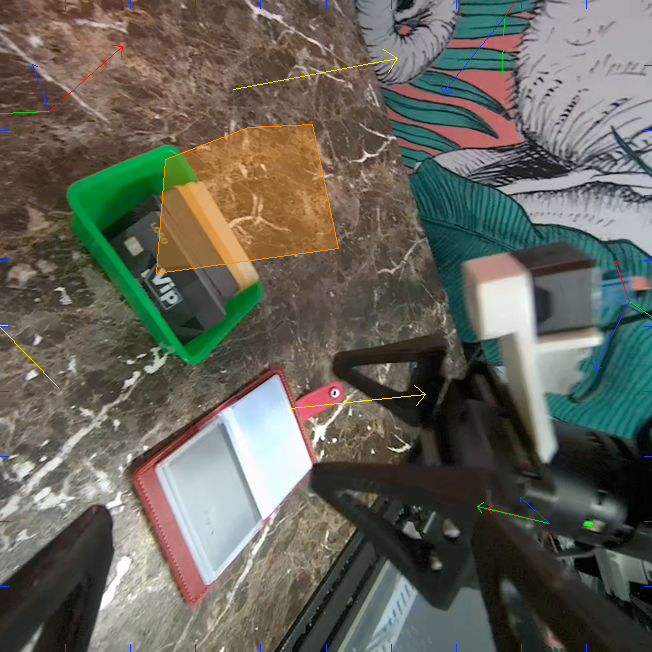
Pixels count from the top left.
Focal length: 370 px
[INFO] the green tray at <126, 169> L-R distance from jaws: 0.106 m to the left
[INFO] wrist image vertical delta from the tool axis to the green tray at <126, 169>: 0.059 m up
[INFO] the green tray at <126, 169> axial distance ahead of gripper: 0.203 m
